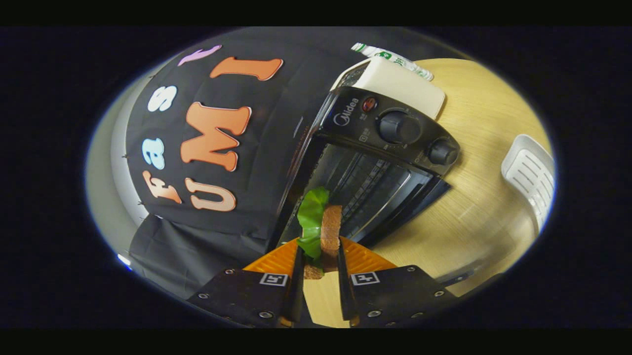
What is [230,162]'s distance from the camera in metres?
0.714

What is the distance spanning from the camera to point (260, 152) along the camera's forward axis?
0.710 m

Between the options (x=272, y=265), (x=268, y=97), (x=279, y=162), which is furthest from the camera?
(x=279, y=162)

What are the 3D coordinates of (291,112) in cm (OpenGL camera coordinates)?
(-11.9, 34.3, -60.4)

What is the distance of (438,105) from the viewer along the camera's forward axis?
0.594ft

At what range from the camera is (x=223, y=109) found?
53.5 centimetres

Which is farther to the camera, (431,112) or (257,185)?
(257,185)

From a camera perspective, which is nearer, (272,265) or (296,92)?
(272,265)

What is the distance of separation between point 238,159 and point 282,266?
0.755 m

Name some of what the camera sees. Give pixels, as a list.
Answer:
- toaster oven (390,147)
- pale wooden table (474,206)

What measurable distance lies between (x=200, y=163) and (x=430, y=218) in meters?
0.943

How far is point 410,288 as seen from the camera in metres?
0.052

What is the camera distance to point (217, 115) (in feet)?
1.801

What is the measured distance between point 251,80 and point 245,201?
75.8cm

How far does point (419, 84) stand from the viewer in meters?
0.166

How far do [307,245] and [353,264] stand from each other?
0.041 meters

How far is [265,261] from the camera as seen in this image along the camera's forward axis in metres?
0.094

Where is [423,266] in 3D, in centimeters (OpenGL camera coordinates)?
(13.6, -12.5, -15.2)
